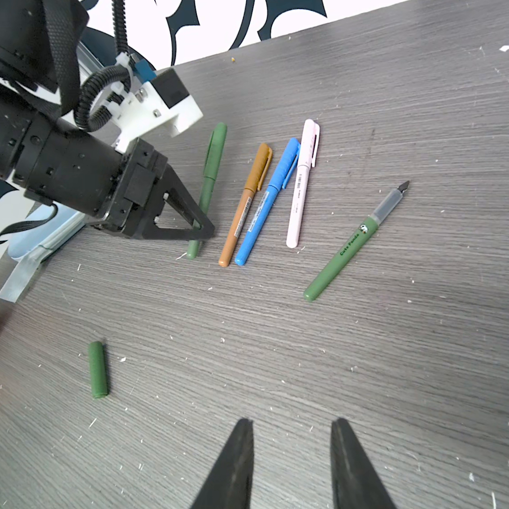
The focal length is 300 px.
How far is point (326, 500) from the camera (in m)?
0.187
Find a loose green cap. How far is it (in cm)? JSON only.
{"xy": [97, 370], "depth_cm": 30.5}
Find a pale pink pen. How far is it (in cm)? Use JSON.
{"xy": [302, 184], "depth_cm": 29.3}
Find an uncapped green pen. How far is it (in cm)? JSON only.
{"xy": [341, 256], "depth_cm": 24.5}
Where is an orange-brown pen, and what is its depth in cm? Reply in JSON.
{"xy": [245, 205], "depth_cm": 31.6}
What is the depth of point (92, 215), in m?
0.249
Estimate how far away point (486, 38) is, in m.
0.285
